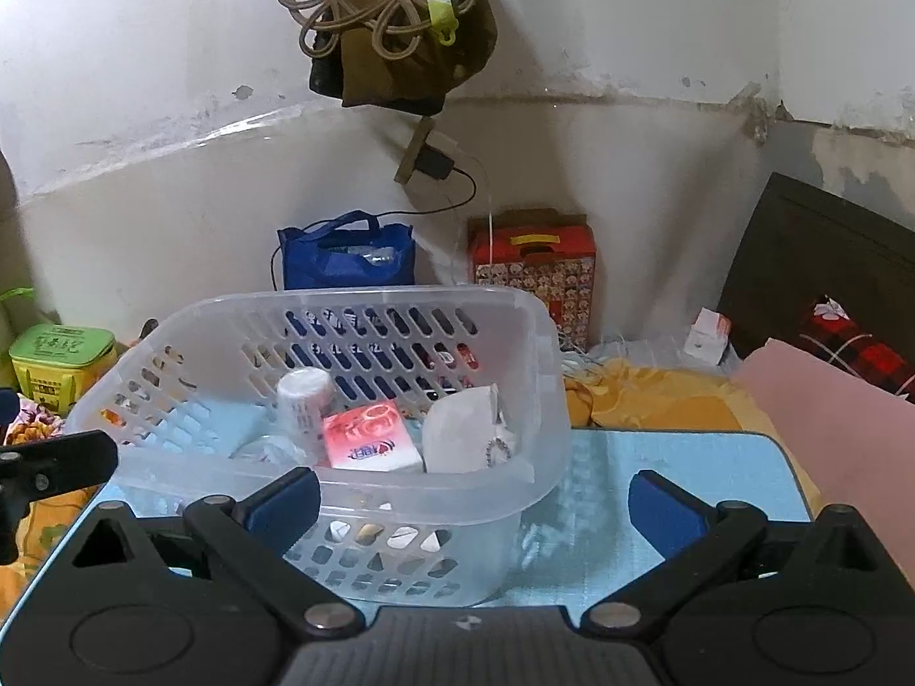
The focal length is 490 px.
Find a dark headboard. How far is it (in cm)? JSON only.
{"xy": [872, 275], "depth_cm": 67.7}
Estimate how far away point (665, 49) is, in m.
0.814
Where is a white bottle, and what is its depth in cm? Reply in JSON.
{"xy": [302, 408], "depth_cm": 31.5}
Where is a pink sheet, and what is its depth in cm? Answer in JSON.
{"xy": [872, 444], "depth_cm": 52.8}
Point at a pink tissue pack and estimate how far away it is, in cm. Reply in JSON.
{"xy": [370, 438], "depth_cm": 29.4}
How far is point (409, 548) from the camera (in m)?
0.221
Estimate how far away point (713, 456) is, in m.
0.344
